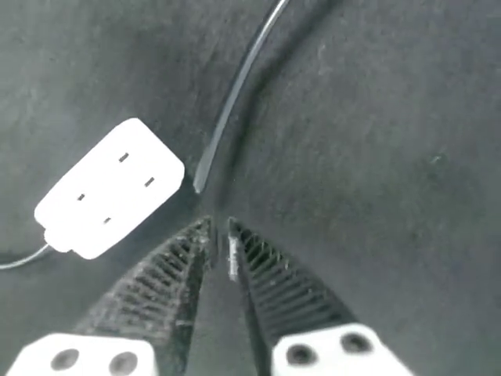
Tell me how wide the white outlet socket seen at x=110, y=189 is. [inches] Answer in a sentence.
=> A gripper closing on the white outlet socket seen at x=110, y=189 needs an opening of about 1.2 inches.
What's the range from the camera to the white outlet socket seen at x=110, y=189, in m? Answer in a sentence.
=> In camera coordinates, the white outlet socket seen at x=110, y=189 has a depth of 0.125 metres.
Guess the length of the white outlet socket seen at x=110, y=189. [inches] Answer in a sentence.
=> At its longest, the white outlet socket seen at x=110, y=189 measures roughly 2.1 inches.
